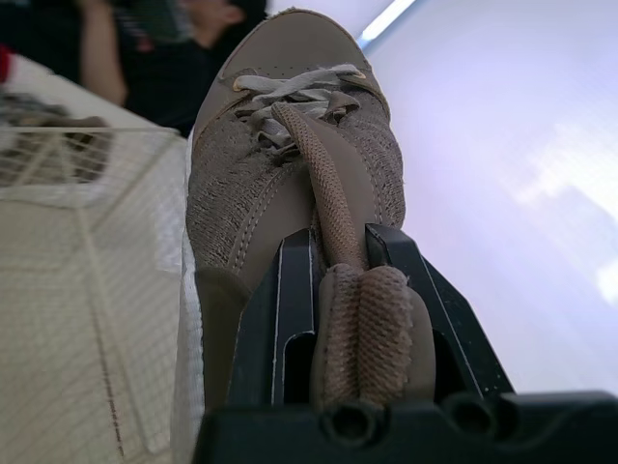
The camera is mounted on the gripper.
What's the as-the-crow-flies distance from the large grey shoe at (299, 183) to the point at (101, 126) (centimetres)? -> About 42.8 cm.
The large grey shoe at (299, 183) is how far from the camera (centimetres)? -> About 10.8 cm.
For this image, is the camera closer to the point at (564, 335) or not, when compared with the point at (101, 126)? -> No.
